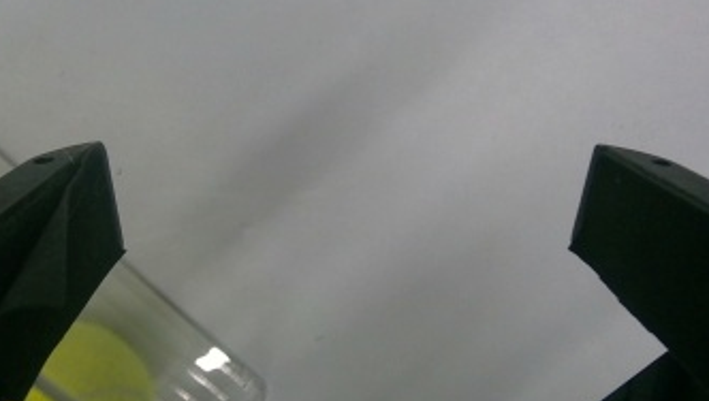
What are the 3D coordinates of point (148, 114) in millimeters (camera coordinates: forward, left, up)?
(165, 76, 32)

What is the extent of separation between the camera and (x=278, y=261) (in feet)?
0.608

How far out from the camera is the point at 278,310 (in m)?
0.190

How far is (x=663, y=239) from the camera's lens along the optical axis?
3.02 inches

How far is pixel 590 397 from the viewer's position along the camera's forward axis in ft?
0.723

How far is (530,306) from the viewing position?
0.205 meters

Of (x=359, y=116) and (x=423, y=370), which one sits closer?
(x=359, y=116)

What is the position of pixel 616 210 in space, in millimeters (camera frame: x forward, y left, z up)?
(86, -47, -2)

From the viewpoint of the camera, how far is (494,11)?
0.569 ft

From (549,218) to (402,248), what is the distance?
0.063 meters

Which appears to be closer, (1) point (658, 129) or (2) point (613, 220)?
(2) point (613, 220)

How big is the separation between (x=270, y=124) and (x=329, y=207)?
0.131 ft

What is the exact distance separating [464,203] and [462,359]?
0.231 ft

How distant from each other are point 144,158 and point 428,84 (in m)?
0.111

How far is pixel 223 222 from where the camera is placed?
0.179 meters

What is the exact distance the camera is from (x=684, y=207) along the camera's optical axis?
73 millimetres

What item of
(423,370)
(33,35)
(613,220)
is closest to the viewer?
(613,220)
